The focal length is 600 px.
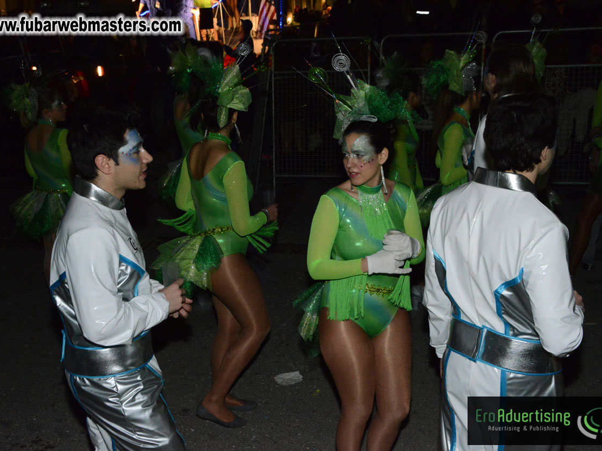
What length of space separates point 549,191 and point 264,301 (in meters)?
3.13

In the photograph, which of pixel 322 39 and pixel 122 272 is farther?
pixel 322 39

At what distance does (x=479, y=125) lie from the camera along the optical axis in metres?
4.04

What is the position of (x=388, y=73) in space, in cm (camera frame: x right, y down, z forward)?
(81, -141, 555)

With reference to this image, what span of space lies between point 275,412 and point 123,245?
2106 mm

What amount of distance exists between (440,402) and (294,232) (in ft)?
17.5

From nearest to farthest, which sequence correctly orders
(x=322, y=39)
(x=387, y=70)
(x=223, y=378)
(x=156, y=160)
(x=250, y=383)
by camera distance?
(x=223, y=378) < (x=250, y=383) < (x=387, y=70) < (x=322, y=39) < (x=156, y=160)

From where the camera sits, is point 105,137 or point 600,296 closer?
point 105,137

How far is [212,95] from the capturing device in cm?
370

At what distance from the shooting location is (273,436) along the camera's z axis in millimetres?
3760

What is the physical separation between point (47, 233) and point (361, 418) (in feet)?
11.5

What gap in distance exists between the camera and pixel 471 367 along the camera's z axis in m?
2.35

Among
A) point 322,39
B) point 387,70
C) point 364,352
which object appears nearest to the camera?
point 364,352

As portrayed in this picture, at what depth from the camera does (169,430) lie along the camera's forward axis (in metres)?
2.43

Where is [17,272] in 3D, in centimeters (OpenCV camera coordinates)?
(-325, 53, 681)

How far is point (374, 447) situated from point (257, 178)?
6307mm

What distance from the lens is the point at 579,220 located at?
19.0ft

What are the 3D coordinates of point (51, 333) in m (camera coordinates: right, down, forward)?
(-2.22, 0.96, 5.29)

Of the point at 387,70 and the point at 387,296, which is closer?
the point at 387,296

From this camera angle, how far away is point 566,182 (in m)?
8.80

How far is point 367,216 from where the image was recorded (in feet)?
9.53

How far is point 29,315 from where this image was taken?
5.69 m

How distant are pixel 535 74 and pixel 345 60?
2453 mm
